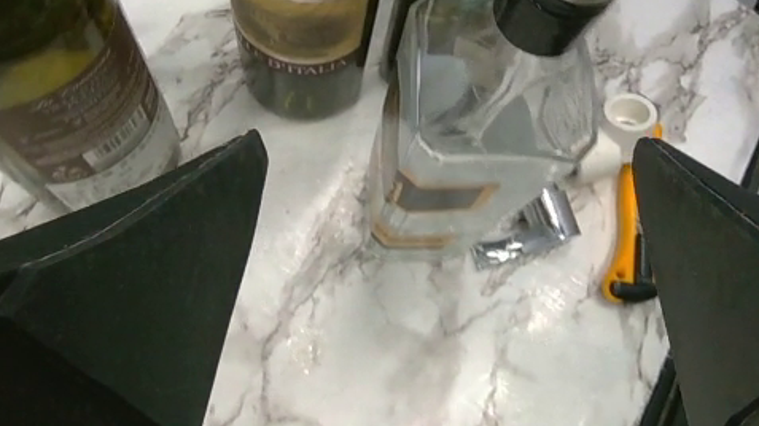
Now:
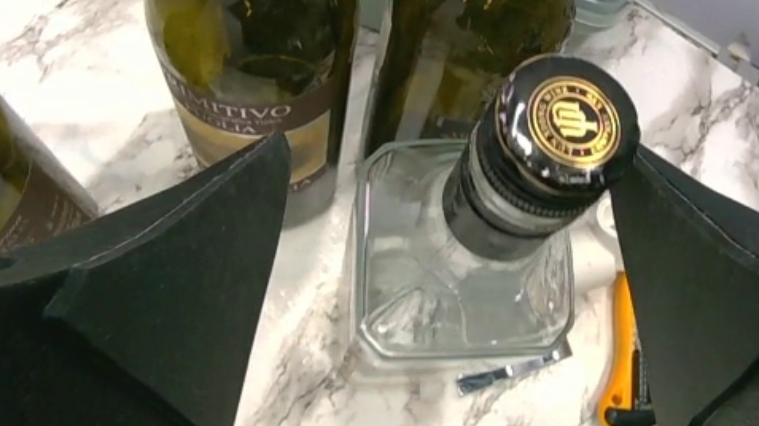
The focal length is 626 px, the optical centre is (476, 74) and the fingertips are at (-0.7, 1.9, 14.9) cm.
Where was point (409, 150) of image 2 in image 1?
out of view
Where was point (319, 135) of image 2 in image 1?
[358, 9]
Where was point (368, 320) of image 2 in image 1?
[421, 126]
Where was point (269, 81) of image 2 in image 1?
out of view
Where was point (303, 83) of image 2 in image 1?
out of view
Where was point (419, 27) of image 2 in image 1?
out of view
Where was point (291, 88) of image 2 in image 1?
out of view
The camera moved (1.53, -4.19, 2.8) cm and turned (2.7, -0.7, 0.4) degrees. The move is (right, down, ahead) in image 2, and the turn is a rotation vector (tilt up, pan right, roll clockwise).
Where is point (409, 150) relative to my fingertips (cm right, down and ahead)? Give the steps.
In image 1: out of view, so can't triangulate
Depth: about 19.7 cm
Right of the camera = (x - centre x) * depth / focal length = (409 - 476) * 19.7 / 626 = -2.1 cm
Down from the camera = (y - centre y) * depth / focal length = (150 - 74) * 19.7 / 626 = 2.4 cm
From the fingertips = (right, down, depth) - fingertips = (-2.1, 2.4, 19.7) - (-0.7, 1.9, 14.9) = (-1.4, 0.5, 4.8) cm
Between the fingers? no
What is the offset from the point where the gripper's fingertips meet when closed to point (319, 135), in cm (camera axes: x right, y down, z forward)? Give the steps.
In image 1: (358, 9)
Lens distortion: small
With the camera's turn undone = (358, 9) rotated by (-2.7, 0.7, -0.4) degrees = (366, 40)
Shift in y = 40 - 135 = -95 px
Pixels from centre = 40 - 74 = -34 px
Depth = (focal length * move down - pixels from centre * move ahead) / shift = (626 * (-4.19) - (-34) * 2.8) / (-95) = (-2622.94 - (-95.2)) / (-95) = -2527.74 / (-95) = 26.6 cm
Right of the camera = (x - centre x) * depth / focal length = (319 - 476) * 26.6 / 626 = -6.7 cm
Down from the camera = (y - centre y) * depth / focal length = (135 - 74) * 26.6 / 626 = 2.6 cm
From the fingertips = (right, down, depth) - fingertips = (-6.7, 2.6, 26.6) - (-0.7, 1.9, 14.9) = (-6.0, 0.7, 11.7) cm
Between the fingers? no
